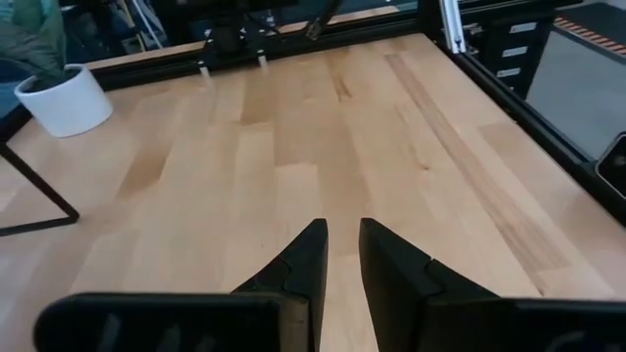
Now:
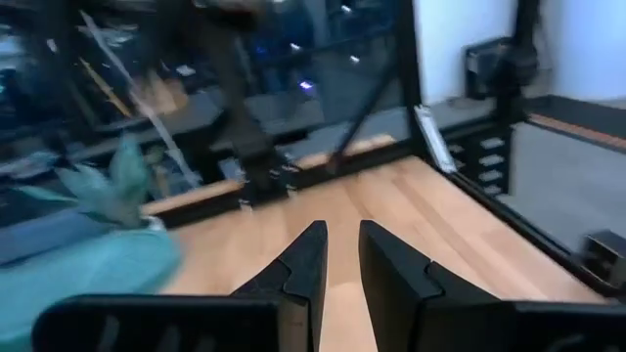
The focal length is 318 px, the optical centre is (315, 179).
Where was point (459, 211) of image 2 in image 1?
[458, 99]
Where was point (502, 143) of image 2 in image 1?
[533, 27]
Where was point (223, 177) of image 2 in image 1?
[194, 41]
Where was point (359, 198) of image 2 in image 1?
[340, 71]
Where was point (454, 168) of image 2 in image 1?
[465, 48]
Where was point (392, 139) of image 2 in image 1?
[396, 8]
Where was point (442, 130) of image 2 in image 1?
[461, 2]
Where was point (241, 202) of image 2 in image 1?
[200, 66]
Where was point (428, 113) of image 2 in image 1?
out of view
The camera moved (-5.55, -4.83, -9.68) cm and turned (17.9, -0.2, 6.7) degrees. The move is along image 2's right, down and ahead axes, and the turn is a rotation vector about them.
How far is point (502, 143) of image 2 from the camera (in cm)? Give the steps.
Same point in image 1: (533, 27)
Lens distortion: small
With the camera's turn undone = (533, 27) rotated by (-17.9, 0.2, -6.7) degrees = (501, 115)
Parallax in y = 115 − 143 = -28 px
Pixels from centre = 115 − 179 = -64 px
Depth = (focal length × move down − pixels from centre × move ahead) ÷ parallax = (318 × (-4.83) − (-64) × (-9.68)) ÷ (-28) = (-1535.94 − 619.52) ÷ (-28) = -2155.46 ÷ (-28) = 77.0 cm
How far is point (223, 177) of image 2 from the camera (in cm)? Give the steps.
Same point in image 1: (194, 41)
Lens distortion: small
With the camera's turn undone = (194, 41) rotated by (-17.9, 0.2, -6.7) degrees = (195, 161)
Parallax in x = 195 − 223 = -28 px
Pixels from centre = 195 − 315 = -120 px
Depth = (focal length × move right − pixels from centre × move ahead) ÷ parallax = (318 × (-5.55) − (-120) × (-9.68)) ÷ (-28) = (-1764.9 − 1161.6) ÷ (-28) = -2926.5 ÷ (-28) = 104.5 cm
